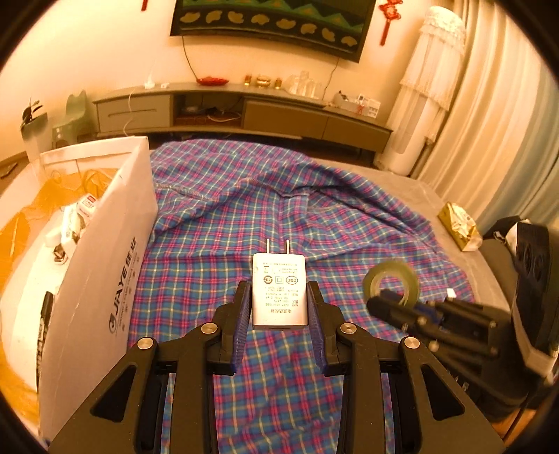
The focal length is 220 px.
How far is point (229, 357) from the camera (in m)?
0.067
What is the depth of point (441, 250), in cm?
35.0
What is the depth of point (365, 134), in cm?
144.6
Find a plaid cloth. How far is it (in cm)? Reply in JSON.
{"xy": [266, 196], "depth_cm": 35.3}
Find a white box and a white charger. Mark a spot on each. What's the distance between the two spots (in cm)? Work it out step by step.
White box: pixel (105, 265), depth ≈ 13.1 cm
White charger: pixel (280, 290), depth ≈ 11.2 cm
Difference across the image ≈ 13.8 cm
Depth difference = 13.1 - 11.2 = 1.9 cm
Total distance = √(difference across the image² + depth difference²) = √(13.8² + 1.9²) = 13.9 cm
